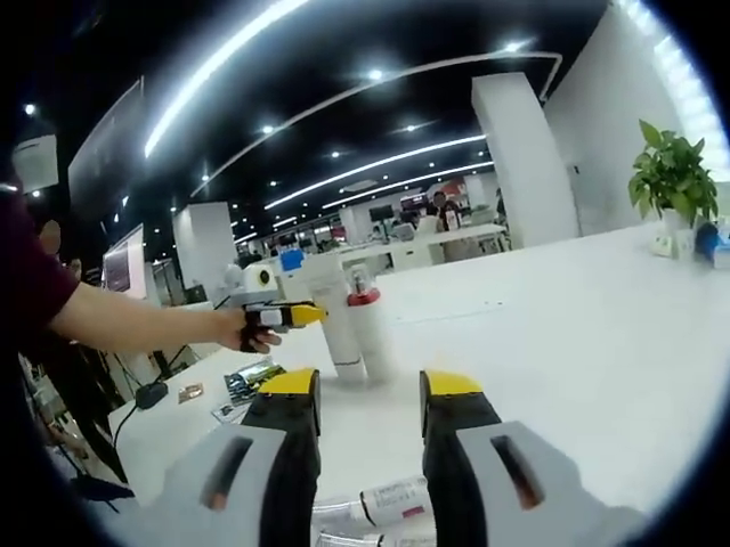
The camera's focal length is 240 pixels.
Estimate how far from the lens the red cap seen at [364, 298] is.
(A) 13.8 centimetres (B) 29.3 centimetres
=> B
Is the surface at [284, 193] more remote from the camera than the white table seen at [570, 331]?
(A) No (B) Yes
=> B
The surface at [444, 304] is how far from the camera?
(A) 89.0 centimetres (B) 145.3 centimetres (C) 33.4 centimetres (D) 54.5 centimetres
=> D
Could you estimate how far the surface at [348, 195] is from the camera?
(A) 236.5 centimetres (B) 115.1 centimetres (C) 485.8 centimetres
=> C
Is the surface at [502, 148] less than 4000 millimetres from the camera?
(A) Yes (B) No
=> A
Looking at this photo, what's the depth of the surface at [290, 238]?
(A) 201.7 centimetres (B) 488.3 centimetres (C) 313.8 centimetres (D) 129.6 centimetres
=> B
